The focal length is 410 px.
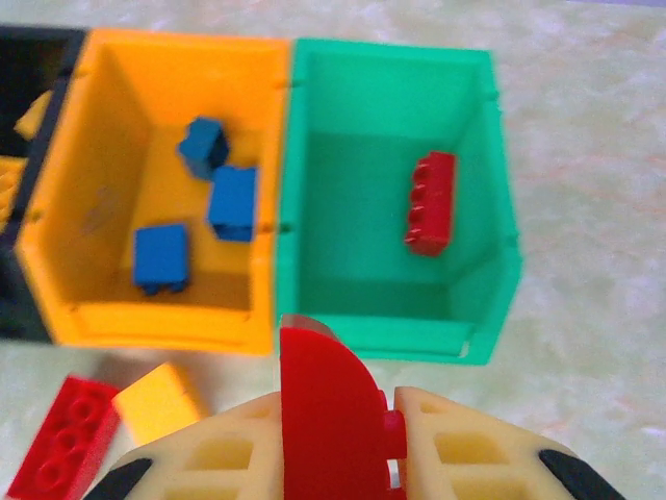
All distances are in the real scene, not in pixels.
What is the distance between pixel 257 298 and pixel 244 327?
22 millimetres

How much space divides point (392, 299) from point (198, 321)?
0.401ft

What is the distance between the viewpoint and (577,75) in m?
0.34

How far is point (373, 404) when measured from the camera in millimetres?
73

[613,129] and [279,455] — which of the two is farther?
[613,129]

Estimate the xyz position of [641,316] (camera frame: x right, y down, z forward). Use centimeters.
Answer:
(20.7, 4.4, 27.1)

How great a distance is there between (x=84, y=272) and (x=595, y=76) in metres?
0.41

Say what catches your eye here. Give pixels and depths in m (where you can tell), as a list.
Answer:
- green container (390, 318)
- orange container (156, 318): 0.217 m
- red lego (328, 401): 0.072 m

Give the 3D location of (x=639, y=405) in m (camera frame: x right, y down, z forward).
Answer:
(0.191, 0.097, 0.252)

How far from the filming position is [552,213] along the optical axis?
0.29m

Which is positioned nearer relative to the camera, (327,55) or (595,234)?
(327,55)

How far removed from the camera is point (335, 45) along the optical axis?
24.0cm

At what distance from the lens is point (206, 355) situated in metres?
0.25

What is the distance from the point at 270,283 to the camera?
0.20 meters

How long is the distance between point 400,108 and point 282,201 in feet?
0.41

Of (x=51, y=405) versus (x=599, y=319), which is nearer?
(x=51, y=405)

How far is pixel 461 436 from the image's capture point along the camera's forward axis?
0.230ft

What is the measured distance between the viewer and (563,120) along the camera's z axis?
32.3 cm
